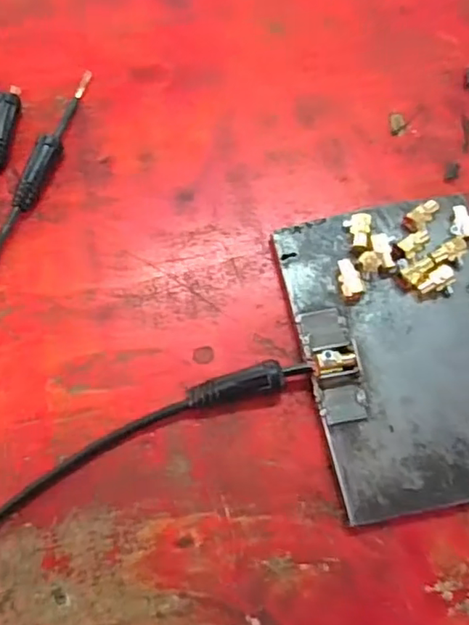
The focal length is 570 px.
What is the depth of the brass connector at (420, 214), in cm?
52.8
